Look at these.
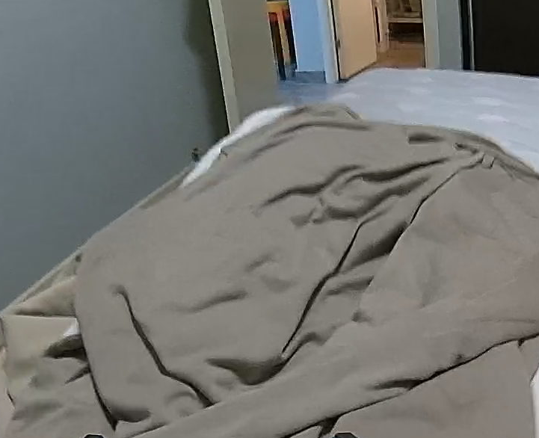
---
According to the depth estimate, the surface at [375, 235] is 27.4cm from the camera.
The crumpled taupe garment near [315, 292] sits 24.4cm from the camera.
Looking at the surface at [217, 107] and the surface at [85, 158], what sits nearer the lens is the surface at [85, 158].
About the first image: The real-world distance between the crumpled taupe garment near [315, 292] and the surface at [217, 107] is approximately 206.9cm.
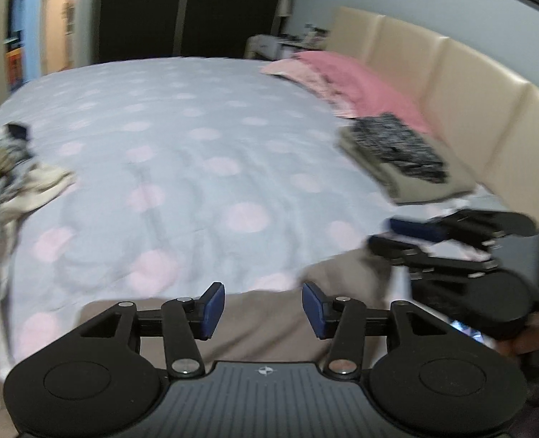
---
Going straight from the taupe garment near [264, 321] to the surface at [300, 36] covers 240.2cm.
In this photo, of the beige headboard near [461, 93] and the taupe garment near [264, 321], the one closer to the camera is the taupe garment.
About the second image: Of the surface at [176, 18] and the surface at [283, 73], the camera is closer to the surface at [283, 73].
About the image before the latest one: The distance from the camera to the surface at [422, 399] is 18.9cm.
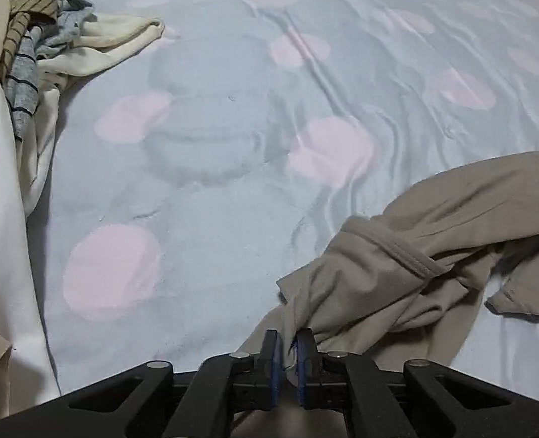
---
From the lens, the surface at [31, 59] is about 25.8cm away.
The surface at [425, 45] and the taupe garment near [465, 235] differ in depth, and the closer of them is the taupe garment near [465, 235].
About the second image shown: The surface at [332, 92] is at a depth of 106.8cm.
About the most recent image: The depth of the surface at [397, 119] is 30.1cm.
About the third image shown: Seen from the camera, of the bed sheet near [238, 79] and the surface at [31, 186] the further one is the bed sheet near [238, 79].
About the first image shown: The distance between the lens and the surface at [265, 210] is 28.3cm.
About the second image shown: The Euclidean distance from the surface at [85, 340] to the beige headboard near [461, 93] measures 137.8cm.
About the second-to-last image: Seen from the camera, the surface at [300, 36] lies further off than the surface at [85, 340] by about 188.1cm.
